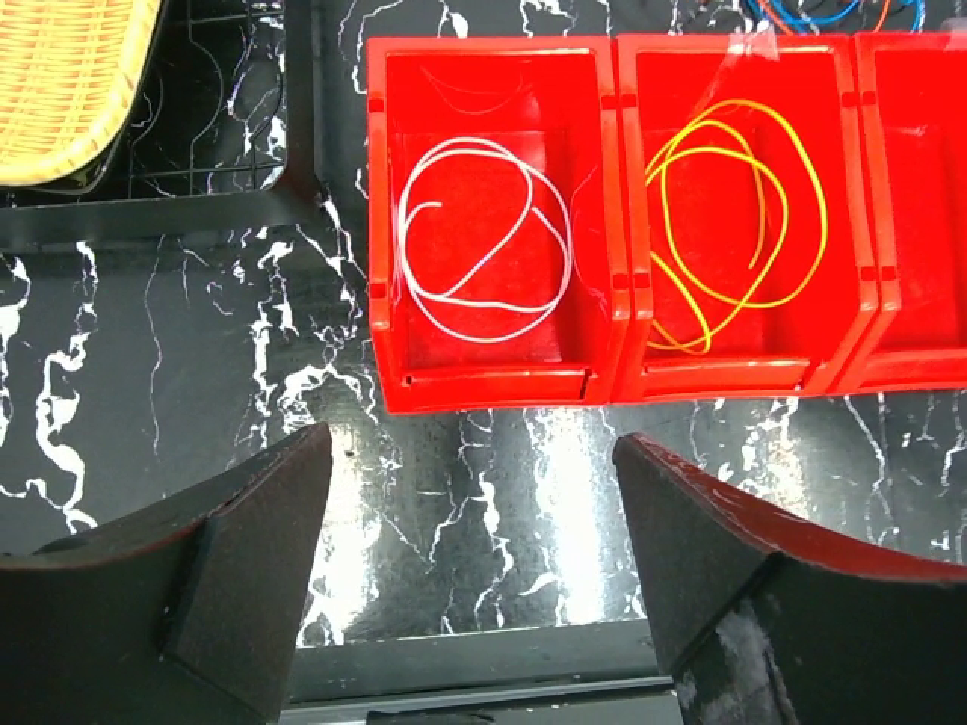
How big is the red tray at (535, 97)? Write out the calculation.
True size ≈ 17.8 cm
Edge pixels: (497, 40), (500, 406)
Size in the image = √((500 - 497)² + (406 - 40)²) = 366 px
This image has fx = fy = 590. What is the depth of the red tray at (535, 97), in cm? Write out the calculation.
Distance from the camera = focal length × true size / size in the image = 590 × 17.8 / 366 = 28.7 cm
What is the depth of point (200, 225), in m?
0.32
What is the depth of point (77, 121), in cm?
29.8
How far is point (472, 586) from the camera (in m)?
0.34
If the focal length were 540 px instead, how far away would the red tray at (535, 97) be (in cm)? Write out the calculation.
Distance from the camera = focal length × true size / size in the image = 540 × 17.8 / 366 = 26.3 cm
